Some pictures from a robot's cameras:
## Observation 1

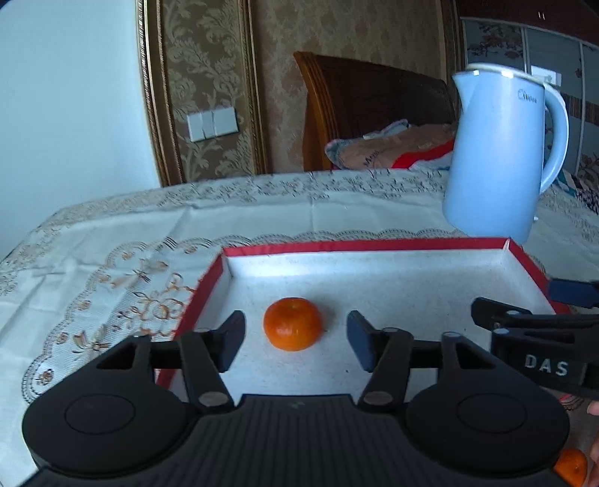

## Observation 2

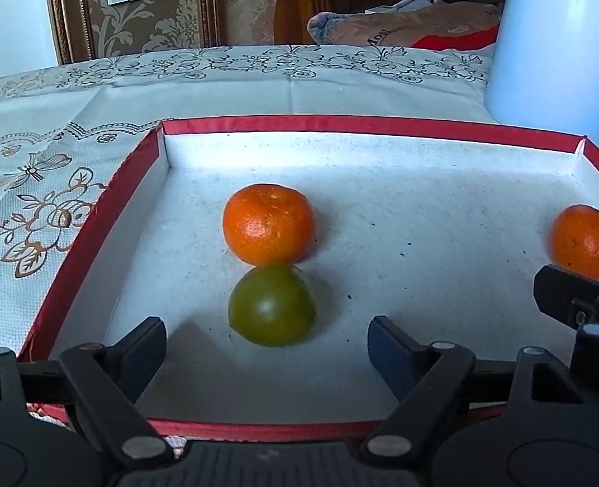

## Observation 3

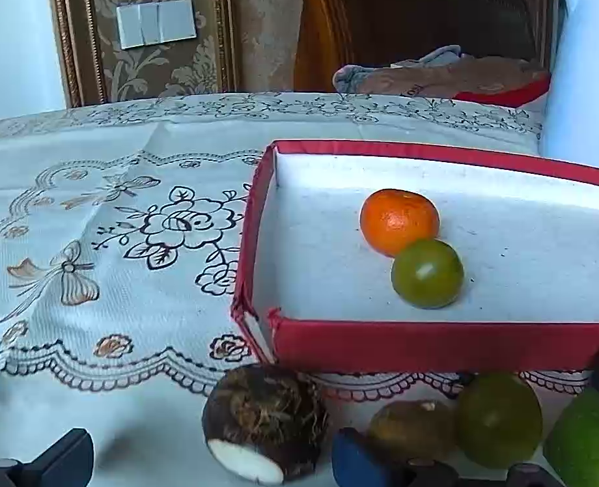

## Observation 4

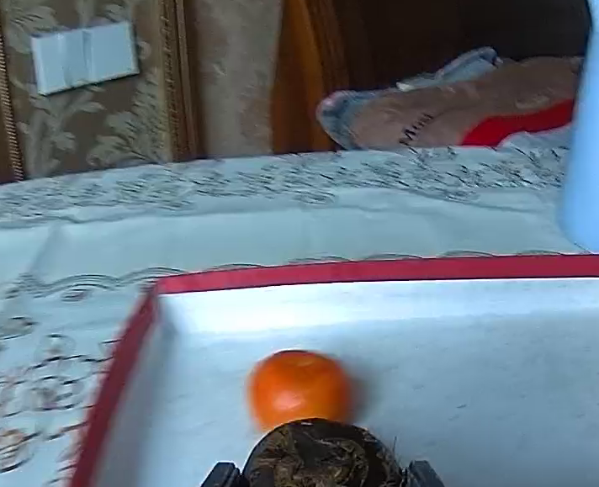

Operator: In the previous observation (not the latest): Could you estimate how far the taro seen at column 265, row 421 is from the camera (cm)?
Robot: 14.4 centimetres.
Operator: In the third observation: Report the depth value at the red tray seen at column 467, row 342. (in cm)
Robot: 17.8 centimetres.
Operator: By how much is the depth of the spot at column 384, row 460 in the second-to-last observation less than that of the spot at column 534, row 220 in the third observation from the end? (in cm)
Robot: 12.6 centimetres.
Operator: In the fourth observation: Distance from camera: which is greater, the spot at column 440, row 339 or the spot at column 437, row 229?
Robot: The spot at column 437, row 229.
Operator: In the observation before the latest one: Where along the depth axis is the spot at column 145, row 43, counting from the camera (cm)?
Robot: 89.1 centimetres.
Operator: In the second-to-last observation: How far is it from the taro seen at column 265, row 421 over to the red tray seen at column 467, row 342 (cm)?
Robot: 8.5 centimetres.
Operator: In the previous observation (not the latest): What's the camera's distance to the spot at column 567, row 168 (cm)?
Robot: 34.6 centimetres.
